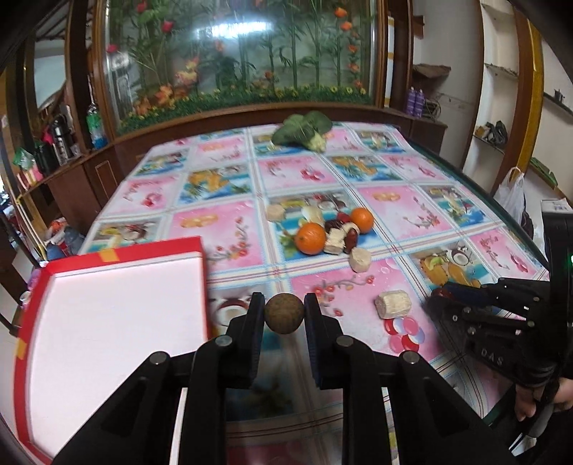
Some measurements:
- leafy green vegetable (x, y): <304, 130>
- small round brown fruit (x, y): <284, 314>
